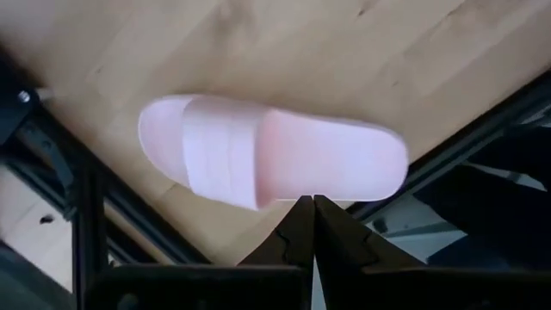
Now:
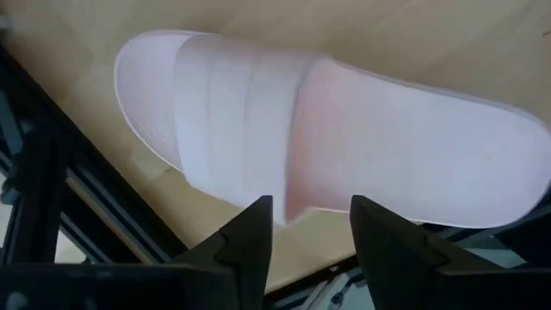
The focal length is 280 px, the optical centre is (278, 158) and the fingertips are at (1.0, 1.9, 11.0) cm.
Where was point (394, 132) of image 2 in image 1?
[317, 145]
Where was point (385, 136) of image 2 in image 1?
[312, 148]
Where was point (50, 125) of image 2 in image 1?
[87, 163]
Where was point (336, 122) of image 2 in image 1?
[281, 143]
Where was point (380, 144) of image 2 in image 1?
[310, 153]
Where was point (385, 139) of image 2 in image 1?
[312, 150]
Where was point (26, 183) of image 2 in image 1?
[80, 205]
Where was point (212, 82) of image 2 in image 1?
[206, 130]
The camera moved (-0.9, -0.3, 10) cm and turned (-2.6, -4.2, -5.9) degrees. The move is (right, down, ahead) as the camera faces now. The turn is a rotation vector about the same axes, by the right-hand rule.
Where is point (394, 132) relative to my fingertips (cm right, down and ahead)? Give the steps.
Match in image 1: (317, 145)
Lens distortion: small
With the camera's turn undone = (317, 145) rotated by (2.6, 4.2, 5.9) degrees = (340, 137)
Disparity in x = 340 - 394 = -54 px
Pixels from centre = 340 - 278 = 62 px
Depth = (focal length × move right - pixels from centre × move ahead) / disparity = (280 × (-0.9) - 62 × 10) / (-54) = (-252 - 620) / (-54) = -872 / (-54) = 16.1 cm
Right of the camera = (x - centre x) × depth / focal length = (394 - 278) × 16.1 / 280 = 6.7 cm
Down from the camera = (y - centre y) × depth / focal length = (132 - 158) × 16.1 / 280 = -1.5 cm
Offset = (right, down, depth) - fingertips = (6.7, -1.5, 16.1) - (1.0, 1.9, 11.0) = (5.7, -3.4, 5.1) cm
Between the fingers? no
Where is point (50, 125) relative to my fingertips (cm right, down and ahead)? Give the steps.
Match in image 1: (87, 163)
Lens distortion: small
With the camera's turn undone = (87, 163) rotated by (2.6, 4.2, 5.9) degrees = (116, 133)
Disparity in x = 116 - 50 = 66 px
Pixels from centre = 116 - 278 = -162 px
Depth = (focal length × move right - pixels from centre × move ahead) / disparity = (280 × (-0.9) - (-162) × 10) / 66 = (-252 - (-1620)) / 66 = 1368 / 66 = 20.7 cm
Right of the camera ≈ -17.1 cm
Down from the camera ≈ -2.5 cm
Offset = (right, down, depth) - fingertips = (-17.1, -2.5, 20.7) - (1.0, 1.9, 11.0) = (-18.1, -4.4, 9.7) cm
Between the fingers? no
